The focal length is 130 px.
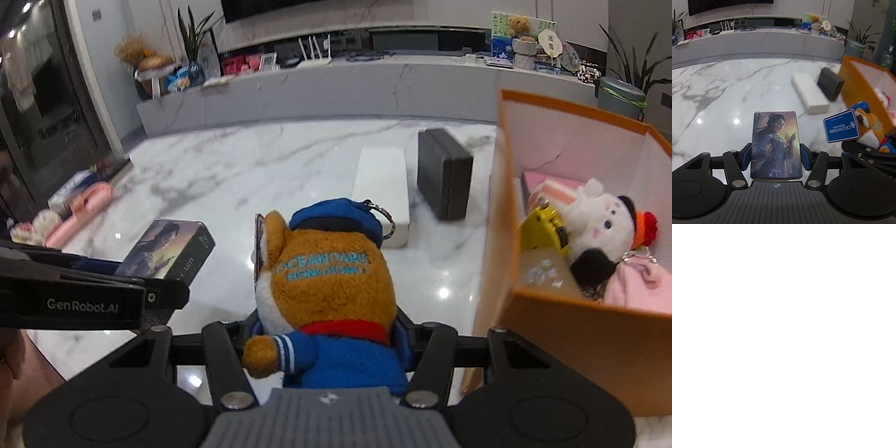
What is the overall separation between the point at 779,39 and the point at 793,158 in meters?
1.488

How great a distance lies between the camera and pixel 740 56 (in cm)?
133.9

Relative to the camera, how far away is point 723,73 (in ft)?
1.321

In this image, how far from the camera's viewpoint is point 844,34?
1.417 m

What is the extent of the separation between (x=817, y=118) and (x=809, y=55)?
1.415 metres

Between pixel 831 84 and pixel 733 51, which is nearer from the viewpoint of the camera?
pixel 831 84

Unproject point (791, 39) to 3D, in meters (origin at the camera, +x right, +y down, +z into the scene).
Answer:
(0.097, -0.843, 1.325)

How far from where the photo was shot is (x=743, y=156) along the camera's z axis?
10.1 cm

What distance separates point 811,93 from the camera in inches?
12.48

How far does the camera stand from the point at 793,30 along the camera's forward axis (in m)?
1.361

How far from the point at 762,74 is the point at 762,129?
0.310 m

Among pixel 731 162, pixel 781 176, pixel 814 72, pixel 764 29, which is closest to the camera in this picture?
pixel 731 162

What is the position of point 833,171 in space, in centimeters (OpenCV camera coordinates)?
(9.4, 11.0, 20.9)

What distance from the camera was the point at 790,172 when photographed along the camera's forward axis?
0.110 meters

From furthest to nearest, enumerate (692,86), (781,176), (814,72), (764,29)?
(764,29)
(814,72)
(692,86)
(781,176)

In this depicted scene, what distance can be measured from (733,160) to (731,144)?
16.8 centimetres

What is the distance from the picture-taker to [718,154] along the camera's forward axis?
0.699 feet

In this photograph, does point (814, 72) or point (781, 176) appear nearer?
point (781, 176)

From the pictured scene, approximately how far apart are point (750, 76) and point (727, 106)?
14.0cm

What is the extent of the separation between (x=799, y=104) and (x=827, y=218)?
0.298 meters

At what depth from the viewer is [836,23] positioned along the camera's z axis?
52.04 inches

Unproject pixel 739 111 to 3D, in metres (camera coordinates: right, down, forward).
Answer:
(-0.106, -0.002, 0.291)
